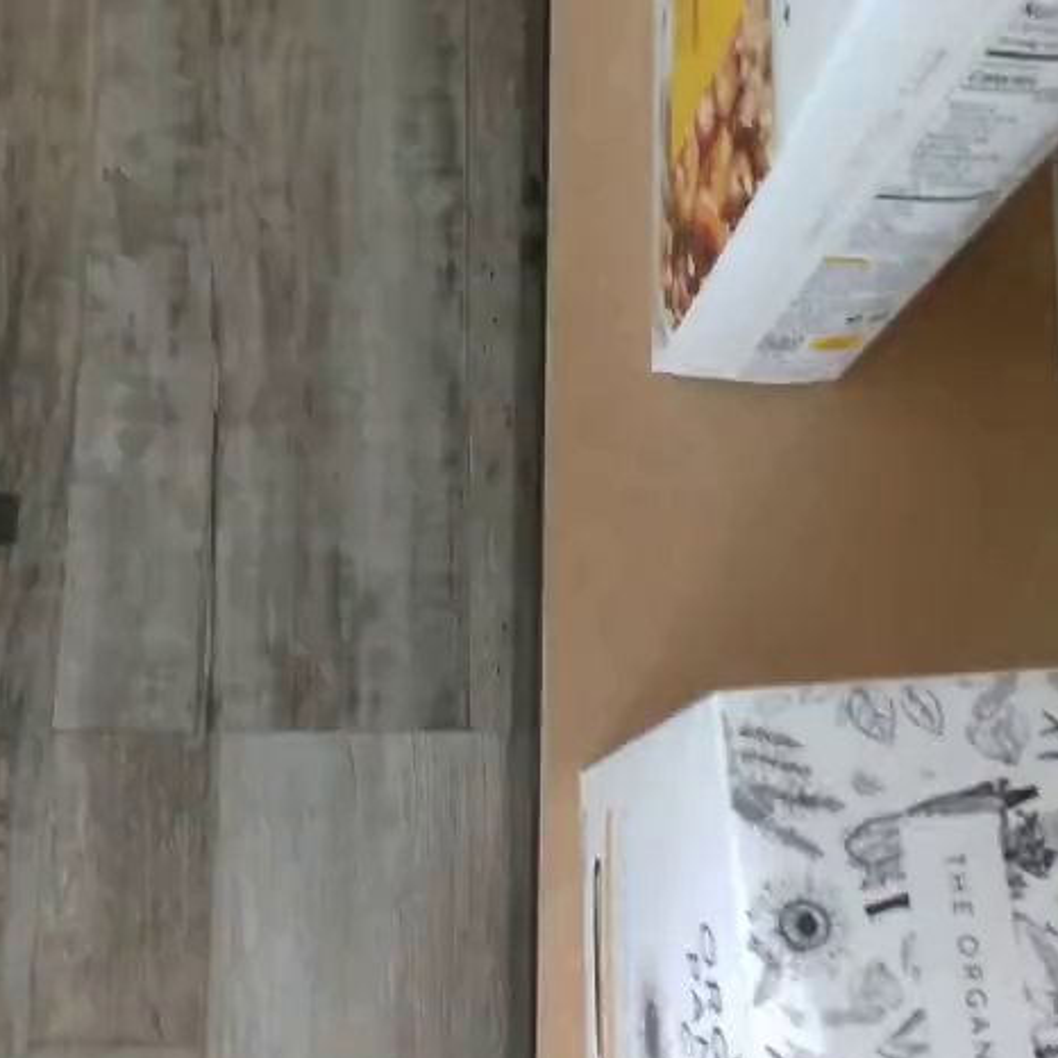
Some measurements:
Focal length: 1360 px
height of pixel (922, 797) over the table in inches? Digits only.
7.3
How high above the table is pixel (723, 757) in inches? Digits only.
7.2
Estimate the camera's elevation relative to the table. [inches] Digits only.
15.3
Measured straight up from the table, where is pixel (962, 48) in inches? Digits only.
6.9
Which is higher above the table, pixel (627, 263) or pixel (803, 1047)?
pixel (803, 1047)
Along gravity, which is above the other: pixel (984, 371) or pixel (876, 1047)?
pixel (876, 1047)
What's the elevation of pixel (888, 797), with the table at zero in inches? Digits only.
7.3
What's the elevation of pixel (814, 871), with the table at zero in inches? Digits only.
7.3
